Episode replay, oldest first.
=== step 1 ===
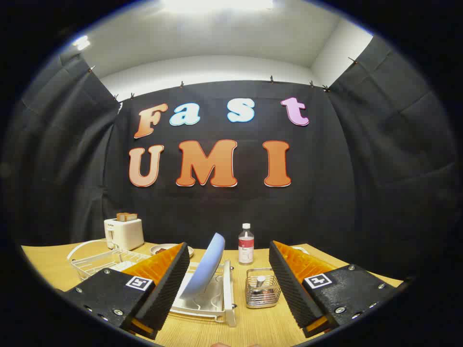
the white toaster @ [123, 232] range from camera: 49.7 centimeters
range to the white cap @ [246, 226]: 53.8 centimeters
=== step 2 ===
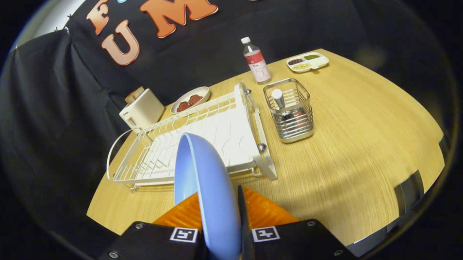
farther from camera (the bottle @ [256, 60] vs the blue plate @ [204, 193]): the bottle
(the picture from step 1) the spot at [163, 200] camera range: 84.4 centimeters
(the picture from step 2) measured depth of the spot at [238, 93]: 26.3 centimeters
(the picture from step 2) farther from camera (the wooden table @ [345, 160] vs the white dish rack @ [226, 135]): the white dish rack
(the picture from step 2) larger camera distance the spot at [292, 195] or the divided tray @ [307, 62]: the divided tray @ [307, 62]
